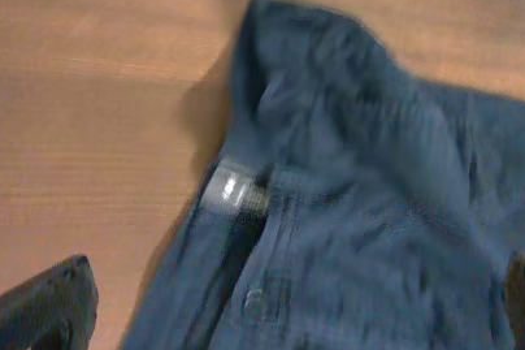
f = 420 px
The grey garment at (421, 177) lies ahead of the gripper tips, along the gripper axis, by 0.222 meters.
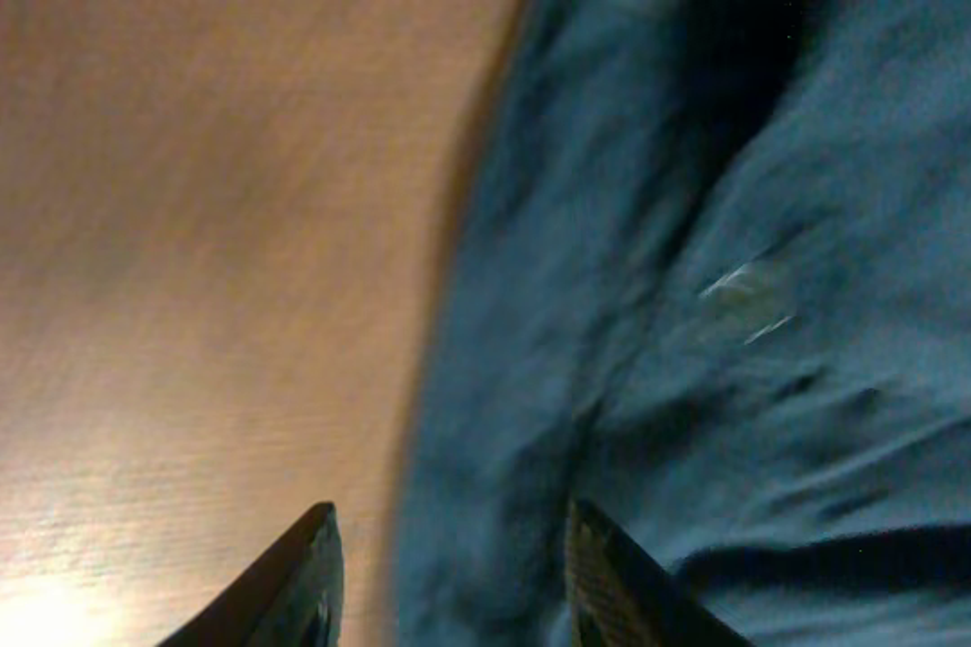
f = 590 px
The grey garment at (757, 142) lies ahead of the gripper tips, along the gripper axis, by 0.065 meters.
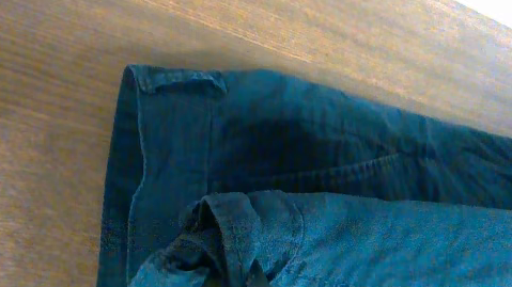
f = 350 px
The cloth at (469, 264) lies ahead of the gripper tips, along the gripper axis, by 0.098 meters.
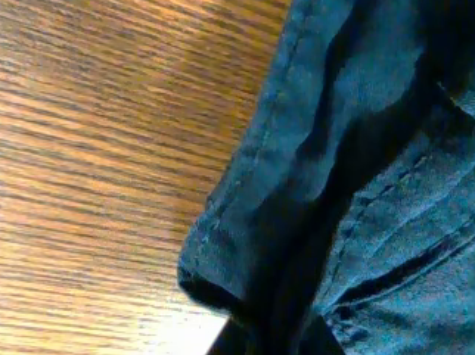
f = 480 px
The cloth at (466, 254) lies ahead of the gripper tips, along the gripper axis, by 0.007 meters.
